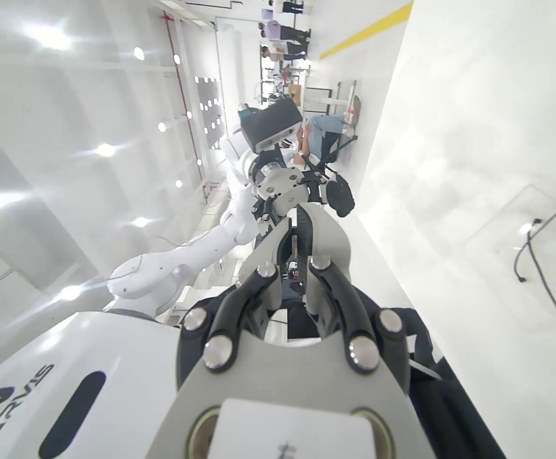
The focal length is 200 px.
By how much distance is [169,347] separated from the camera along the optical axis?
32.0 centimetres

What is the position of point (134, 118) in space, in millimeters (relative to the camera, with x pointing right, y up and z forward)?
(-3773, 2262, 4538)

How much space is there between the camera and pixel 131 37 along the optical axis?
4.379 m

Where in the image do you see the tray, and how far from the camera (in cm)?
(490, 234), 22.7 cm

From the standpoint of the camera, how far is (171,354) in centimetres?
31.4

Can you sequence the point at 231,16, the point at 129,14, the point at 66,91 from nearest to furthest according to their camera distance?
the point at 66,91 < the point at 129,14 < the point at 231,16

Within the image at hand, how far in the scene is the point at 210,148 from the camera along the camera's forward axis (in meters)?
6.622

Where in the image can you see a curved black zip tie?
(522, 280)

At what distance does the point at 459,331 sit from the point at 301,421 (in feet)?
1.051

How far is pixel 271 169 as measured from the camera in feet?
0.949

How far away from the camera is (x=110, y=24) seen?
3.953m

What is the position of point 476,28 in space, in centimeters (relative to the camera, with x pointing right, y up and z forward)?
(24.2, 24.9, 25.6)

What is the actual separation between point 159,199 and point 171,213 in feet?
1.912

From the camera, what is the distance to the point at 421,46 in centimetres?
35.4

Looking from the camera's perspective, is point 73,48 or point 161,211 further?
point 161,211

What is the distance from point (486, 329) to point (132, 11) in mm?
7362

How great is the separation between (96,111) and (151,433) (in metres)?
5.702

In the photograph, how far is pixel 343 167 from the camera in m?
2.755

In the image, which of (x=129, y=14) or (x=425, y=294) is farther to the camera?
(x=129, y=14)
